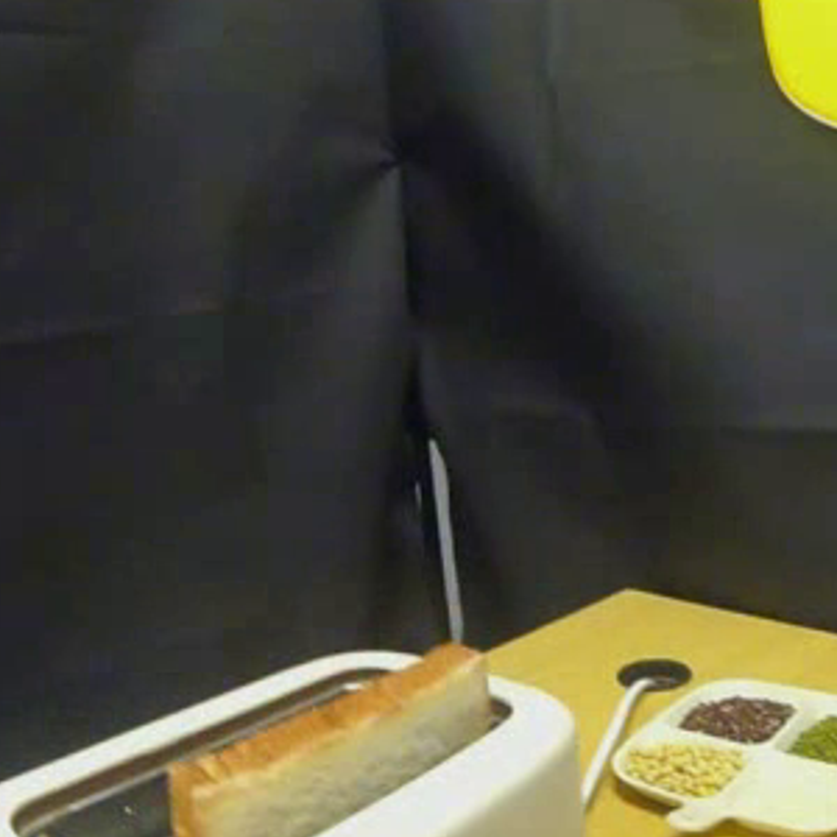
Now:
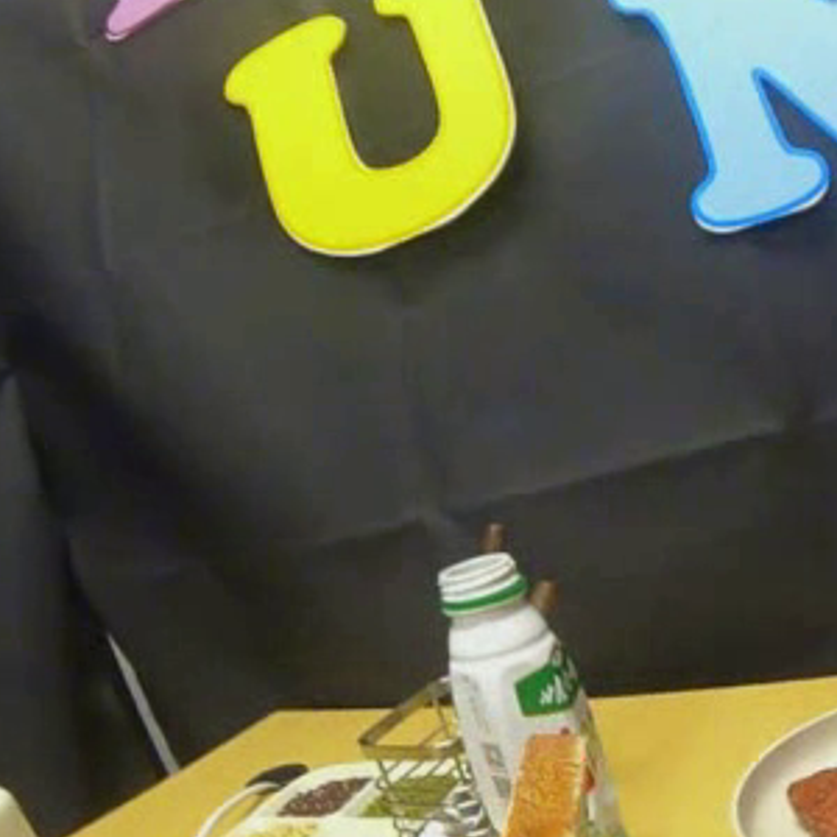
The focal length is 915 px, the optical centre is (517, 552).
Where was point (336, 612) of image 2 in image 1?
[742, 501]
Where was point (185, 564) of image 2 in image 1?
[564, 415]
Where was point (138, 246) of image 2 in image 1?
[594, 68]
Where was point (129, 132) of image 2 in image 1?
out of view
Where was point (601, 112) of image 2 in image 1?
out of view
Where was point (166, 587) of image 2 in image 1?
[530, 434]
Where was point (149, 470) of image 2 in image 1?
[551, 306]
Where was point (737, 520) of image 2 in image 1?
out of view
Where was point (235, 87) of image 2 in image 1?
out of view
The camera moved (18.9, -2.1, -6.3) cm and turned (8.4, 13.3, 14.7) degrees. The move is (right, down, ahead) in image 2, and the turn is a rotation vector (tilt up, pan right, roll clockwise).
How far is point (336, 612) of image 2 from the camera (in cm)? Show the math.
Same point in image 1: (742, 501)
Lens distortion: too large to triangulate
Depth: about 91.8 cm
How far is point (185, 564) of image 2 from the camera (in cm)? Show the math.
Same point in image 1: (564, 415)
Lens distortion: too large to triangulate
Depth: about 101.7 cm
